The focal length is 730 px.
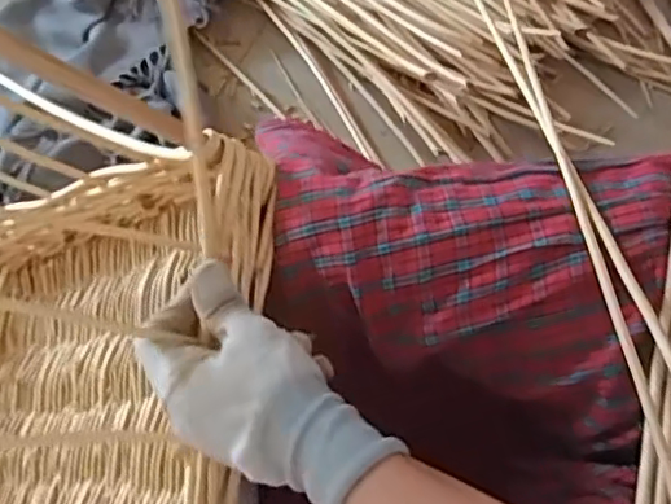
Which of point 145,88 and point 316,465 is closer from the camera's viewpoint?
point 316,465

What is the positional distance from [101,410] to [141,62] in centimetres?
51.9

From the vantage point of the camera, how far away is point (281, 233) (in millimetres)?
505

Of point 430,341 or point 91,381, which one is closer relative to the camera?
point 430,341

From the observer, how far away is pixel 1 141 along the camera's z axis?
917mm

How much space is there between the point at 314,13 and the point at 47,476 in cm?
63.6

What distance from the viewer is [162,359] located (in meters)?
0.427

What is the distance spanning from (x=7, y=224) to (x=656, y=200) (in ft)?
1.705

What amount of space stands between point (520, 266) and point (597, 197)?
0.077m

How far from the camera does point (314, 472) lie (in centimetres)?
37.1

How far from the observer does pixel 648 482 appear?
420 millimetres

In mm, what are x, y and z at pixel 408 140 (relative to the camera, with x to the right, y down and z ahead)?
(93, -142, 918)

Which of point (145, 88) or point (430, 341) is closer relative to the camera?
point (430, 341)

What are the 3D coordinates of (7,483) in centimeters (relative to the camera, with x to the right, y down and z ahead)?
(-26.7, 18.7, 64.1)

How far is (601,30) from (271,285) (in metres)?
0.691

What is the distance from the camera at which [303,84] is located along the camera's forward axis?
38.79 inches

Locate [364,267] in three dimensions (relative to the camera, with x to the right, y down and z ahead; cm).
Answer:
(2.0, 0.9, 48.5)

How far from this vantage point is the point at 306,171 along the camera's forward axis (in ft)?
1.690

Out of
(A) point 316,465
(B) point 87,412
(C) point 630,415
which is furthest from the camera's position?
(B) point 87,412

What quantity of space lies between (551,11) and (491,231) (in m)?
0.562

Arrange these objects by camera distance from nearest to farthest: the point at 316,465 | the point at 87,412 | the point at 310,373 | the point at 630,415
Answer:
1. the point at 316,465
2. the point at 310,373
3. the point at 630,415
4. the point at 87,412

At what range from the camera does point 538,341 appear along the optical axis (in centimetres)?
49.1

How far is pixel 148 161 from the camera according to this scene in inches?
20.89
